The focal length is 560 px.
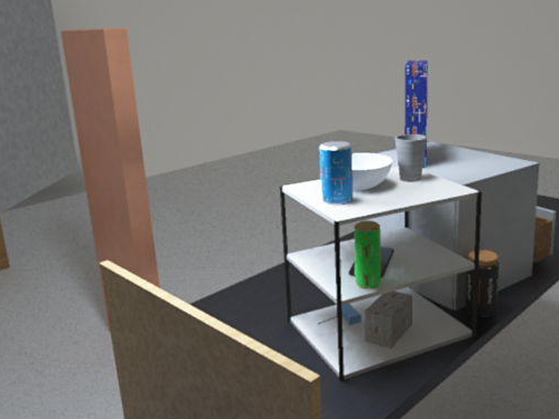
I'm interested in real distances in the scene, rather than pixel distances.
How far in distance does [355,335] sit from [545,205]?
1.196 m

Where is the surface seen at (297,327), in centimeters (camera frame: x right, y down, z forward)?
(4.4, 28.4, 138.0)

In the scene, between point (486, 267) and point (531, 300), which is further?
point (531, 300)

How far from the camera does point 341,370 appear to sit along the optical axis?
3.830ft

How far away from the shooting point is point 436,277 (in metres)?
1.205

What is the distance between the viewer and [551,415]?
6.962 feet

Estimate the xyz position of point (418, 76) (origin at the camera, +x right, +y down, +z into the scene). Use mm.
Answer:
(355, -340, 1404)

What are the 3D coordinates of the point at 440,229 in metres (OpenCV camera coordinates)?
(0.402, 0.050, 1.387)

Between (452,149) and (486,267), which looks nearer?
(486,267)

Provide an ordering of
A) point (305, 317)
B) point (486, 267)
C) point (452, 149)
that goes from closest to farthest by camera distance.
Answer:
1. point (486, 267)
2. point (305, 317)
3. point (452, 149)

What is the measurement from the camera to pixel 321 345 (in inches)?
50.86

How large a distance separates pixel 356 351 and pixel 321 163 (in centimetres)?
43.0

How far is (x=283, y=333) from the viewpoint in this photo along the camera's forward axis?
136.8cm

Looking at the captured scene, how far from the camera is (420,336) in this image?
129.5 cm

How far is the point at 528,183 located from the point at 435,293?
384 mm

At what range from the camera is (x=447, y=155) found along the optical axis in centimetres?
159.9

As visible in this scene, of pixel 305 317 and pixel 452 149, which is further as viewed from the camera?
pixel 452 149

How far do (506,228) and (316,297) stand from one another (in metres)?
0.535

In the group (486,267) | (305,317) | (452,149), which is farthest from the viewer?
(452,149)

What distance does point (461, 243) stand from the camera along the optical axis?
136.2 centimetres

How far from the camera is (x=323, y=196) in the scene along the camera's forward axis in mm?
1166

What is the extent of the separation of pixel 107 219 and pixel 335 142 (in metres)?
1.737

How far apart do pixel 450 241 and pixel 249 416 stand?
64.9 centimetres
